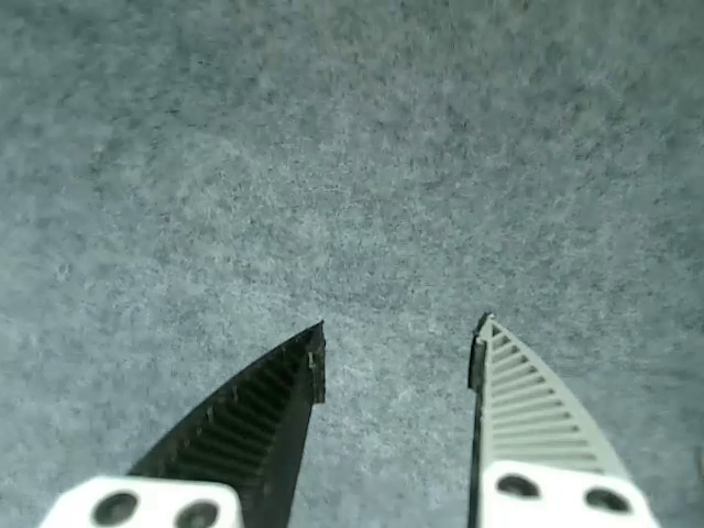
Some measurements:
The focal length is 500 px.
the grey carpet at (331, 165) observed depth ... 197 millimeters
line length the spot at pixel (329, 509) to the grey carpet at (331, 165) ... 147 millimeters
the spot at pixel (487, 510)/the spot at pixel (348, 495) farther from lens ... the spot at pixel (348, 495)
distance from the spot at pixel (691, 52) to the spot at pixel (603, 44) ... 33 millimeters
